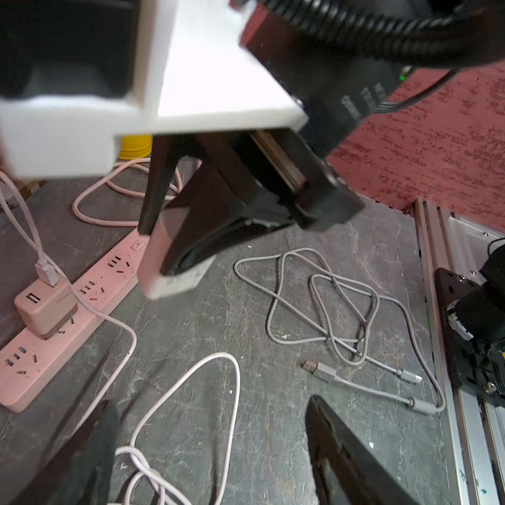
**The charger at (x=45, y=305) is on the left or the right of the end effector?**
Left

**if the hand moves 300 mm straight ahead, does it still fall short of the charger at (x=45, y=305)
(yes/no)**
No

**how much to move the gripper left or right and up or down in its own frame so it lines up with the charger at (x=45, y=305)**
139 mm to the left, 59 mm down

